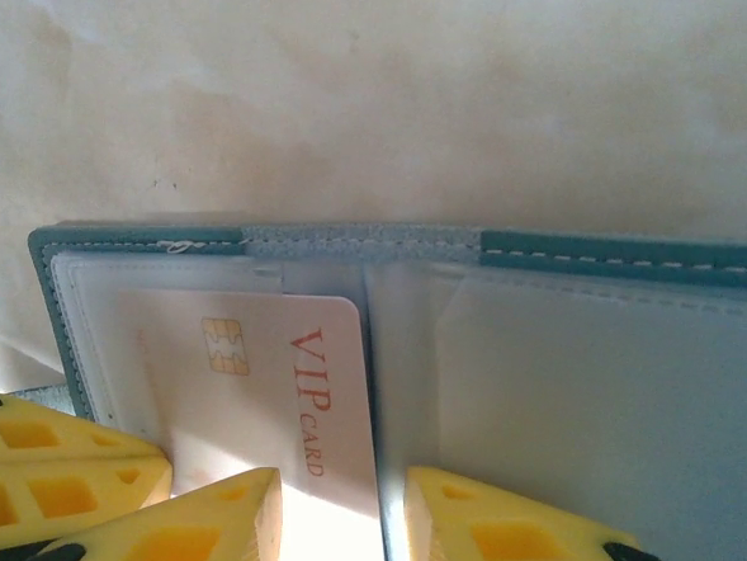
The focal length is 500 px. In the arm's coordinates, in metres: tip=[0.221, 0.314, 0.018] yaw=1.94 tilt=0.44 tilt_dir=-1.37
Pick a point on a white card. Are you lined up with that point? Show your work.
White card: pixel (253, 373)
Where the gripper would land: (346, 488)
Error right in the picture ~ -0.019 m
Error up in the picture ~ 0.020 m
Picture right, in the arm's axes = (cos(yaw), sin(yaw)) = (cos(1.94), sin(1.94)) = (-0.361, 0.933)
Picture up, in the arm's axes = (-sin(yaw), cos(yaw)) = (-0.933, -0.361)
Move = error right * picture right + error up * picture up = -0.019 * (-0.361, 0.933) + 0.020 * (-0.933, -0.361) = (-0.012, -0.025) m
Goal = tip + move = (0.221, 0.314) + (-0.012, -0.025) = (0.209, 0.289) m
Distance to move = sqrt((-0.012)**2 + (-0.025)**2) = 0.028 m
Lined up (within 0.02 m)? 0.028 >= 0.02, so no
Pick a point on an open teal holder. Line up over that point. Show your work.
Open teal holder: pixel (595, 253)
Where the gripper would land: (346, 488)
Error right in the picture ~ 0.035 m
Error up in the picture ~ 0.048 m
Picture right, in the arm's axes = (cos(yaw), sin(yaw)) = (cos(1.94), sin(1.94)) = (-0.361, 0.933)
Picture up, in the arm's axes = (-sin(yaw), cos(yaw)) = (-0.933, -0.361)
Move = error right * picture right + error up * picture up = 0.035 * (-0.361, 0.933) + 0.048 * (-0.933, -0.361) = (-0.057, 0.015) m
Goal = tip + move = (0.221, 0.314) + (-0.057, 0.015) = (0.164, 0.329) m
Distance to move = sqrt((-0.057)**2 + 0.015**2) = 0.059 m
Lined up before moving (within 0.02 m)? 0.059 >= 0.02, so no
